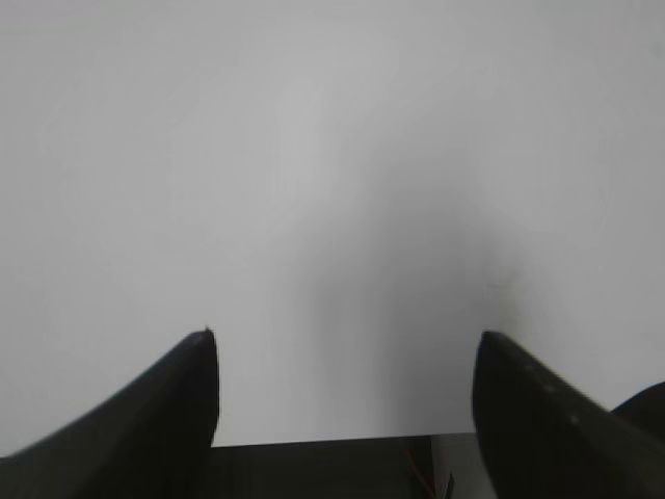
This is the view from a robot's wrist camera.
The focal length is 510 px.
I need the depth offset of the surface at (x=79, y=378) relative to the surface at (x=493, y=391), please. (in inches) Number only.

8.4

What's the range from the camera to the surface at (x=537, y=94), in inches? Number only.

10.4

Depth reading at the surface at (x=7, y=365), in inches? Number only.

12.8

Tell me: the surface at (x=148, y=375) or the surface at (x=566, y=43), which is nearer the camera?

surface at (x=148, y=375)

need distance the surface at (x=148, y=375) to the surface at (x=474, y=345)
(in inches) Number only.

8.9

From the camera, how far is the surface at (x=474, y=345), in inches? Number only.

11.3

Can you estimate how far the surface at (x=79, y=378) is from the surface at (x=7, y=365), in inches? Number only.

1.9

